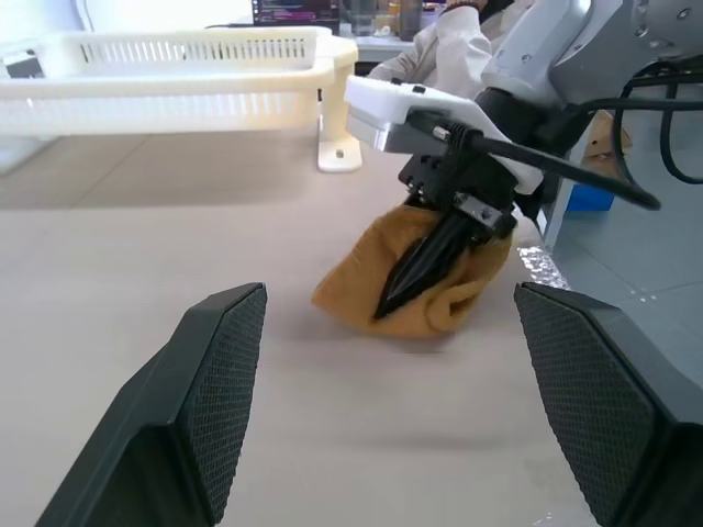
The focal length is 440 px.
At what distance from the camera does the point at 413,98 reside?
178mm

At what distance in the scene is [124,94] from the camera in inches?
12.82

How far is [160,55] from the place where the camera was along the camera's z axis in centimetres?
52.5

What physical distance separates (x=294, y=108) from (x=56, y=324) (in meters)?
0.224

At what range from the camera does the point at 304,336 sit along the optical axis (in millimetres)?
232

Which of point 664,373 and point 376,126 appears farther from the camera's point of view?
point 376,126

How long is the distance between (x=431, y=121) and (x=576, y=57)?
8.9 centimetres

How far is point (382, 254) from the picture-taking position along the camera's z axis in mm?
236

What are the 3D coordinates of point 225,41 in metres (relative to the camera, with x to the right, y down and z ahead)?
(-0.149, -0.268, 0.512)

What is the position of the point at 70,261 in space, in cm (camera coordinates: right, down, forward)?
(-19.3, -0.3, 29.6)

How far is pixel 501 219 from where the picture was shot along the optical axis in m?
0.209

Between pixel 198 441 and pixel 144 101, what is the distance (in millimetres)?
337

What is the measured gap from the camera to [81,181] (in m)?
0.398

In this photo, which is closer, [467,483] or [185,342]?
[185,342]

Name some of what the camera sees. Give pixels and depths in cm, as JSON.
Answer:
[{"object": "mustard sock", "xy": [439, 296], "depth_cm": 23.2}]

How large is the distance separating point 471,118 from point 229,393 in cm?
16.0

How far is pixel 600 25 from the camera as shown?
19.9 centimetres
